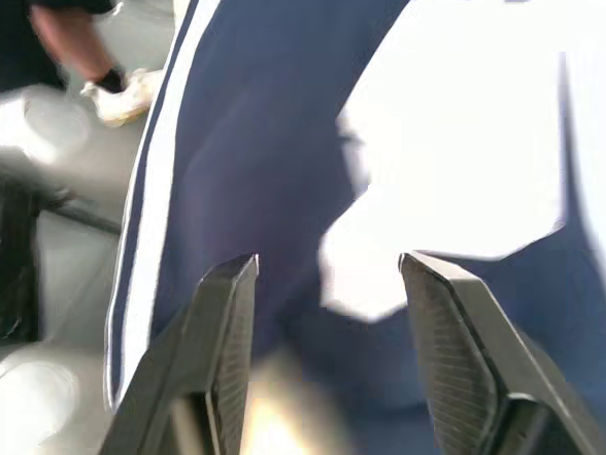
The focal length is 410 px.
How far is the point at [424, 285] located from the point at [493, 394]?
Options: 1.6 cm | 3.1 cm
3.1 cm
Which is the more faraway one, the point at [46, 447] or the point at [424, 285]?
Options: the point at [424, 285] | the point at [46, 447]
the point at [46, 447]
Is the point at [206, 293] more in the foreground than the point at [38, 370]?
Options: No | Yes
Yes
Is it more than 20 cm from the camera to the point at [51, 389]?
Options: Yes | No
Yes
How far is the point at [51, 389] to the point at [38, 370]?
1.5 cm
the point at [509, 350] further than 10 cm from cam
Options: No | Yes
No
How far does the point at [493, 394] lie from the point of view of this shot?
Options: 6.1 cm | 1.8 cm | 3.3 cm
6.1 cm
